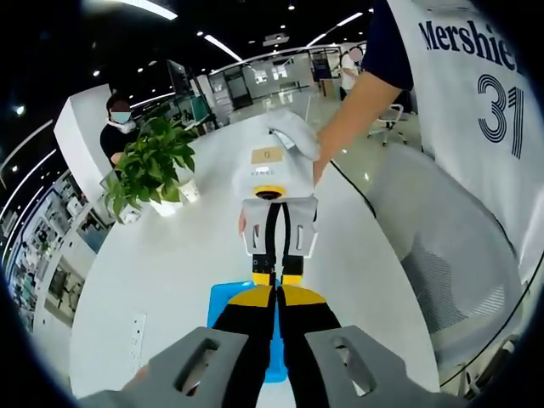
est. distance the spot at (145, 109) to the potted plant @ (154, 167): 558 centimeters
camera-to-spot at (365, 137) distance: 233 centimeters
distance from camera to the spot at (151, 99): 365 centimeters
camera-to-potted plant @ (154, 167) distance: 41 centimeters
